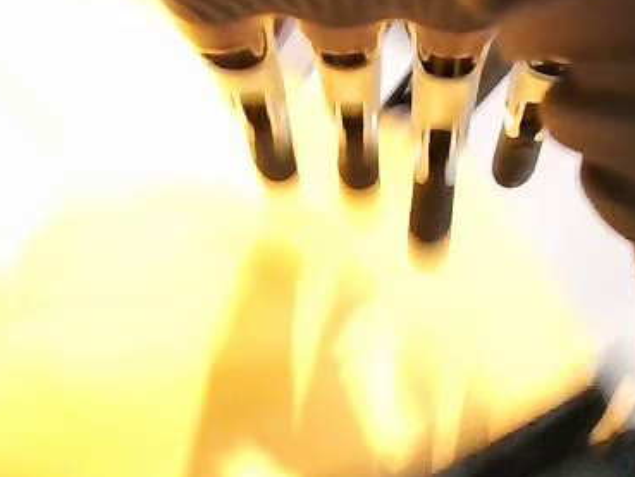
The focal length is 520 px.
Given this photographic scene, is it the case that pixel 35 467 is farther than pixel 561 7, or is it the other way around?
pixel 35 467

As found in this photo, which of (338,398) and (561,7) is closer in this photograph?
(561,7)

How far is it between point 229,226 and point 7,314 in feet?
0.204

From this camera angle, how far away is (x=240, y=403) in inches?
5.71

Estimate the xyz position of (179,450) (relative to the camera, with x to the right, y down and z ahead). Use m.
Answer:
(-0.034, 0.053, 0.136)

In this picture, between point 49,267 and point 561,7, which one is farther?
point 49,267

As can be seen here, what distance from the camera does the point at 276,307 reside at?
0.164 m

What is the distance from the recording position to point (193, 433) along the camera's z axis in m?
0.138

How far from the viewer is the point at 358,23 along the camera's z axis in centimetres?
9.5

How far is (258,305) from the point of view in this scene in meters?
0.163

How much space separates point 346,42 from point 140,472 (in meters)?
0.109

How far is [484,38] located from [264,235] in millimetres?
99

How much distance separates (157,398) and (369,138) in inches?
3.44

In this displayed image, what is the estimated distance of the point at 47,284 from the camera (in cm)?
15.5

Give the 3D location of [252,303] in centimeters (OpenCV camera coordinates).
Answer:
(-1.9, 2.0, 16.2)

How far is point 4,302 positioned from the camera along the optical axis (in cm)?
15.0

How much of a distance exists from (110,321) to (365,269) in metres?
0.080

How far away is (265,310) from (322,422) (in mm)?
38

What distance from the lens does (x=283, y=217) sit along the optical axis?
183 mm

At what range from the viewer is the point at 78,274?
158 millimetres

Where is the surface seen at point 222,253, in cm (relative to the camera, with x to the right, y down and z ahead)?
(-2.9, 0.5, 16.9)
